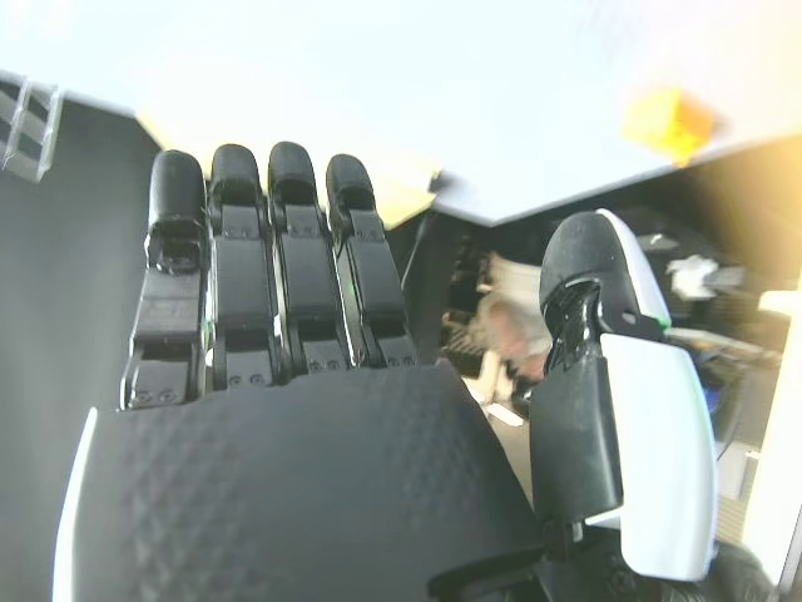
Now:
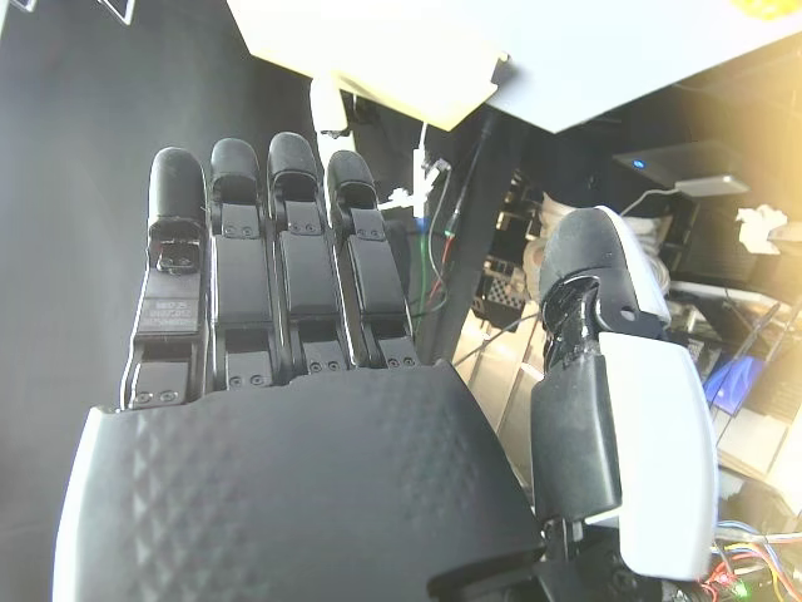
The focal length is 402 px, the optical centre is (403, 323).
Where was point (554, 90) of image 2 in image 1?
[490, 194]
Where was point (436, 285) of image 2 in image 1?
hidden
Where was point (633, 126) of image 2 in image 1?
hidden
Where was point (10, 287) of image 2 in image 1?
out of view
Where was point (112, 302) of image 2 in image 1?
[43, 424]
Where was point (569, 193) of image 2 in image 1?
[515, 252]
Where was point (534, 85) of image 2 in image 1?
[470, 190]
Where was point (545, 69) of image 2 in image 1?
[479, 179]
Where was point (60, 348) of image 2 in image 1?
out of view
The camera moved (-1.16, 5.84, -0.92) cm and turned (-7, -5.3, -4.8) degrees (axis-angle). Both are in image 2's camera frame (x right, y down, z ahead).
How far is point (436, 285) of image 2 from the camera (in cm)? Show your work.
Same point in image 1: hidden, so can't triangulate
Depth ≈ 92.9 cm
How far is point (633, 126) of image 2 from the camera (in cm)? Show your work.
Same point in image 1: hidden, so can't triangulate
Depth ≈ 91.6 cm
